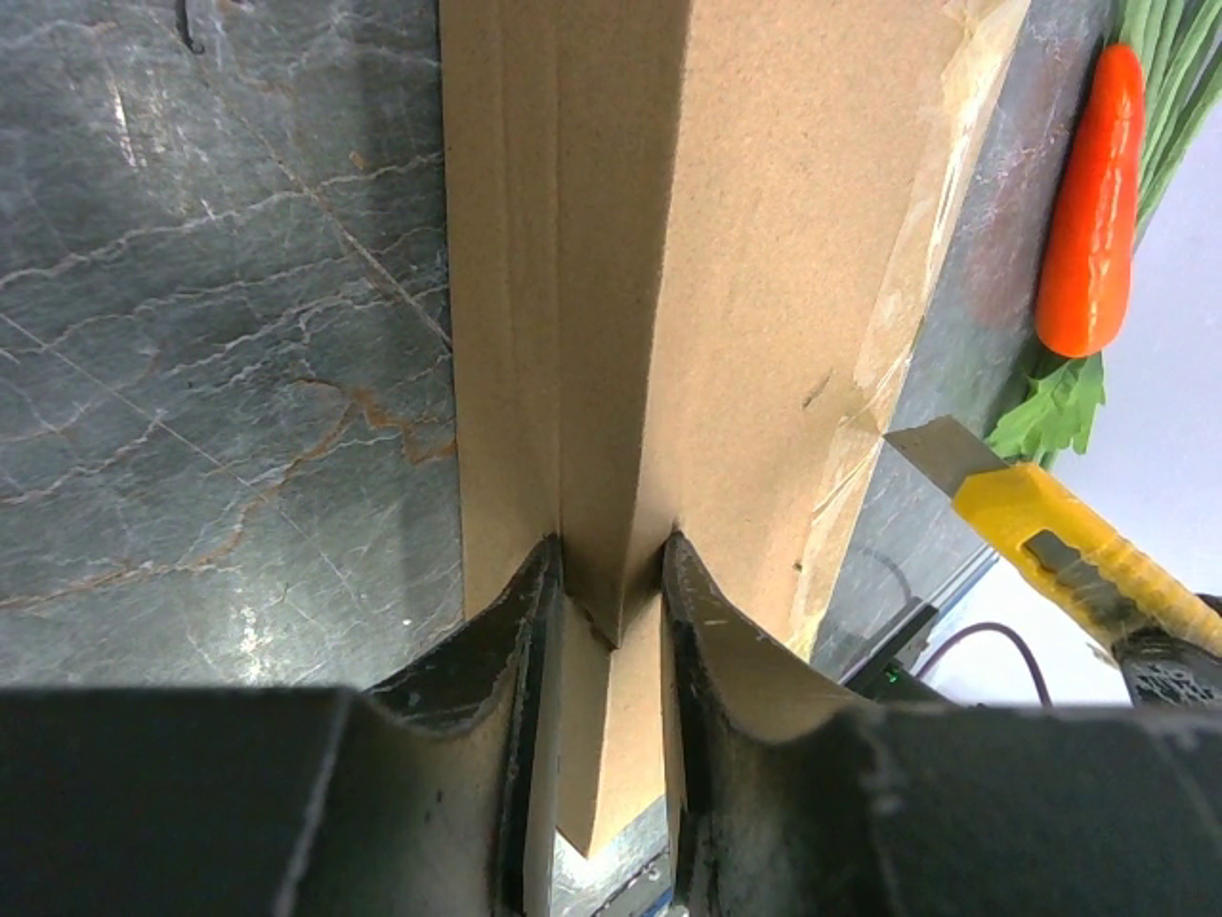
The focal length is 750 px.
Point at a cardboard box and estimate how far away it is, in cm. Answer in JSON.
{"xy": [707, 191], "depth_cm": 9.4}
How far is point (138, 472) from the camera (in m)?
0.109
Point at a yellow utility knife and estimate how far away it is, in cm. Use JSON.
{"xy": [1066, 553], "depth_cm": 15.8}
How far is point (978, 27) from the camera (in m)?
0.126
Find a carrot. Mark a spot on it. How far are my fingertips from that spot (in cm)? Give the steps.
Where the fingertips would meet: pixel (610, 558), depth ≈ 14.9 cm
Carrot: pixel (1089, 258), depth ≈ 36.9 cm
Forward = object depth − fingertip depth = 36.9 − 14.9 = 22.0 cm
Right of the fingertips ≈ 23.5 cm
Down from the fingertips ≈ -12.0 cm
Distance = √(forward² + right² + down²) = √(22.0² + 23.5² + (-12.0)²) = 34.4 cm
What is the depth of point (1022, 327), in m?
0.430
